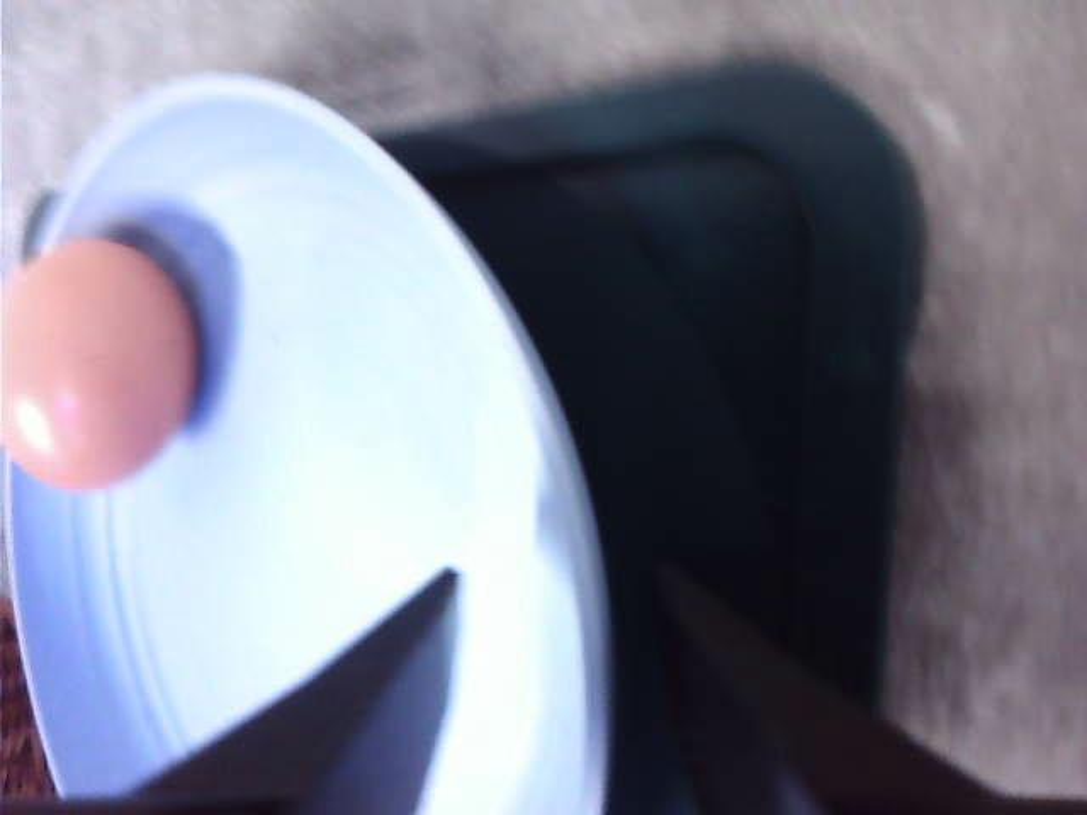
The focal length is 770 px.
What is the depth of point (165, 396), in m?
0.16
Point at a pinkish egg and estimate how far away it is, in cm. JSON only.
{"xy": [84, 364], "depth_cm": 15.3}
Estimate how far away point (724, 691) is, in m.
0.09
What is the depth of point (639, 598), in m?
0.12
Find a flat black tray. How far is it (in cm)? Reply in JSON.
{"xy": [765, 338], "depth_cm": 10.6}
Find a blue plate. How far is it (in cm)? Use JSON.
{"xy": [374, 457], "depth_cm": 14.7}
